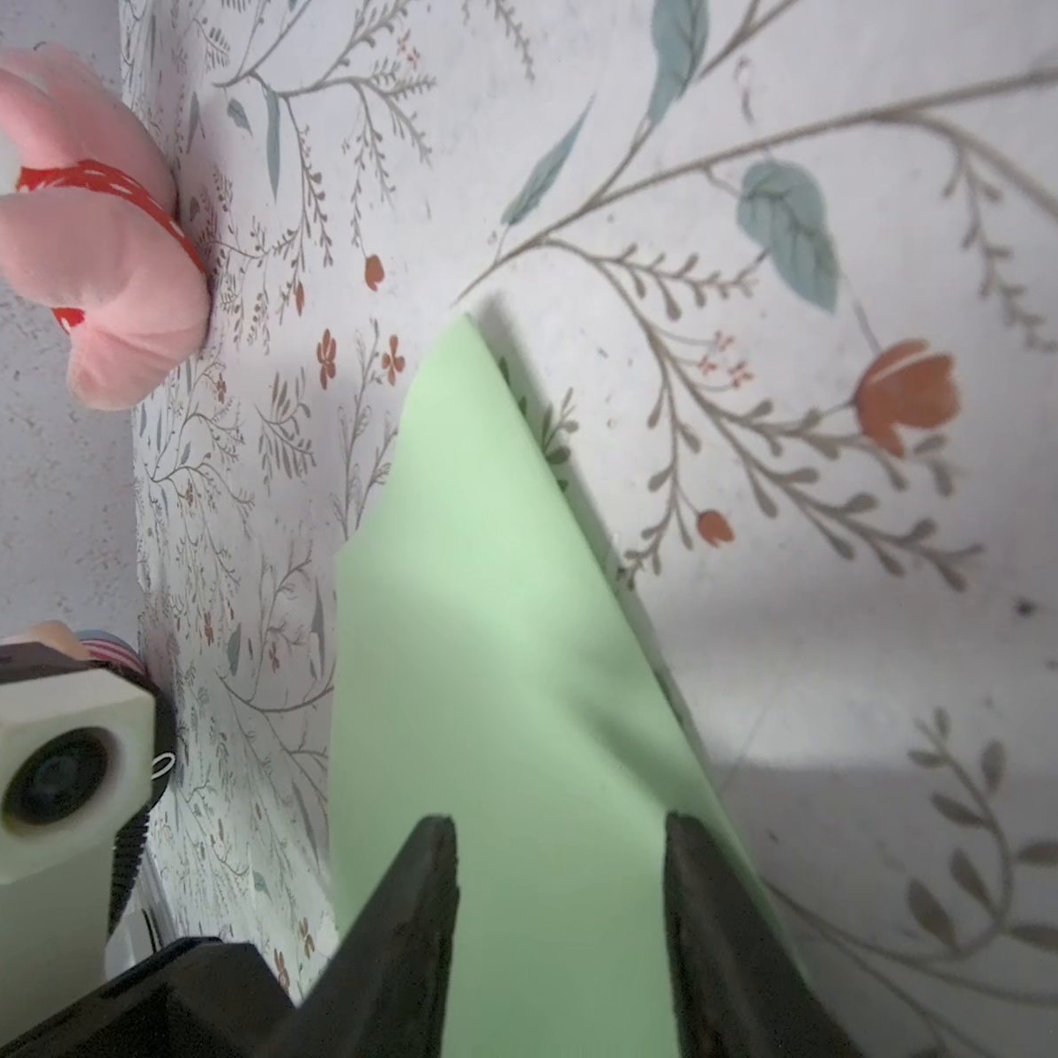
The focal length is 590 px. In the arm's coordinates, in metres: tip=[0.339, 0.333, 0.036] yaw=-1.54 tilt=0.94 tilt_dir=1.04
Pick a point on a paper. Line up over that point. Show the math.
Paper: pixel (504, 721)
Where the gripper would land: (619, 819)
Gap right in the picture ≈ -0.032 m
Gap up in the picture ≈ 0.008 m
Picture right, in the arm's axes = (cos(yaw), sin(yaw)) = (cos(-1.54), sin(-1.54)) = (0.031, -1.000)
Picture up, in the arm's axes = (-sin(yaw), cos(yaw)) = (1.000, 0.031)
Move = gap right * picture right + gap up * picture up = -0.032 * (0.031, -1.000) + 0.008 * (1.000, 0.031) = (0.007, 0.032) m
New position = tip + move = (0.339, 0.333) + (0.007, 0.032) = (0.346, 0.365) m
Distance to move = sqrt(0.007^2 + 0.032^2) = 0.033 m
Lined up before moving (within 0.02 m)? 0.033 >= 0.02, so no
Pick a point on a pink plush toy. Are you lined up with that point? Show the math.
Pink plush toy: pixel (69, 178)
Where the gripper would land: (619, 819)
Gap right in the picture ≈ -0.260 m
Gap up in the picture ≈ 0.181 m
Picture right, in the arm's axes = (cos(yaw), sin(yaw)) = (cos(-1.54), sin(-1.54)) = (0.031, -1.000)
Picture up, in the arm's axes = (-sin(yaw), cos(yaw)) = (1.000, 0.031)
Move = gap right * picture right + gap up * picture up = -0.260 * (0.031, -1.000) + 0.181 * (1.000, 0.031) = (0.173, 0.266) m
New position = tip + move = (0.339, 0.333) + (0.173, 0.266) = (0.512, 0.599) m
Distance to move = sqrt(0.173^2 + 0.266^2) = 0.317 m
Lined up (within 0.02 m)? 0.317 >= 0.02, so no
